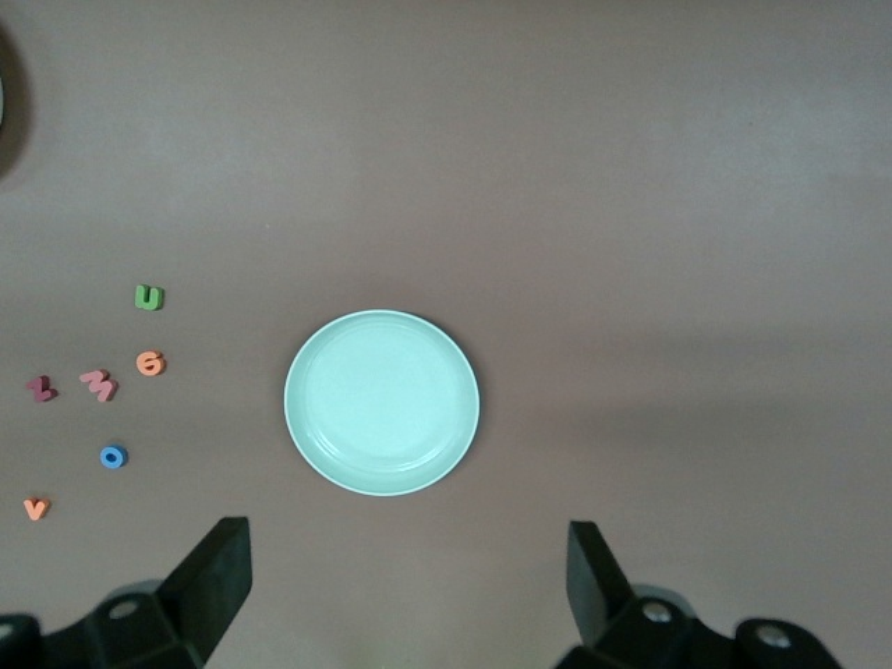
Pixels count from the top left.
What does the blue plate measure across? 7.8 in
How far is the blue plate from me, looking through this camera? 22.4 in
